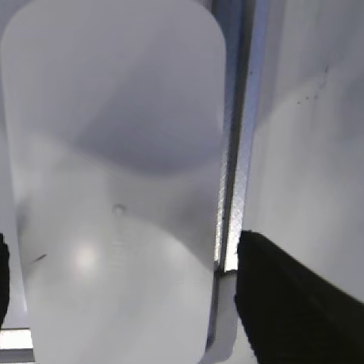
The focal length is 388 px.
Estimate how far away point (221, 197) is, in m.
0.156
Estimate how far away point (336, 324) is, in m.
0.071
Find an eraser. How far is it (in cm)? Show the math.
Position in the image: (113, 183)
Edge pixels: (13, 190), (218, 190)
Apparent size = 218 - 13 = 205 px
Actual size ~ 6.3 cm
Depth = focal length * actual size / apparent size = 388 * 6.3 / 205 = 11.9 cm
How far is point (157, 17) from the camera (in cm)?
10.8
